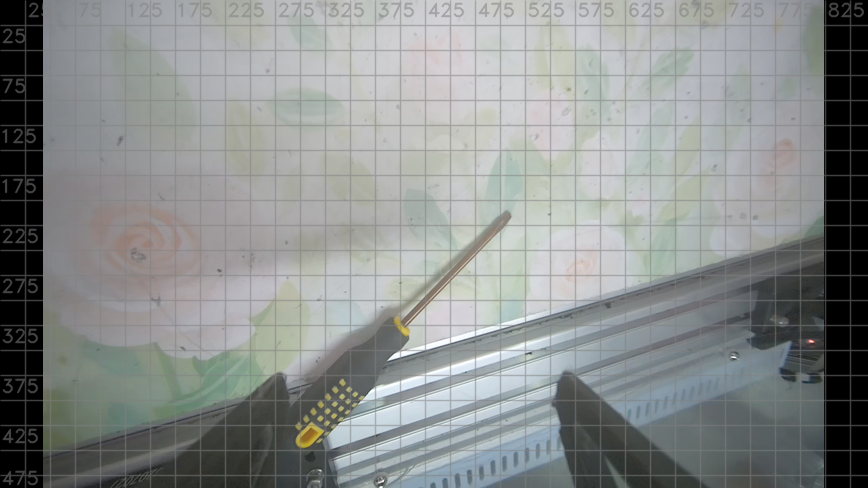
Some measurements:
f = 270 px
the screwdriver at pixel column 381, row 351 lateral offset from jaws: left by 25 mm
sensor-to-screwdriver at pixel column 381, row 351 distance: 169 mm
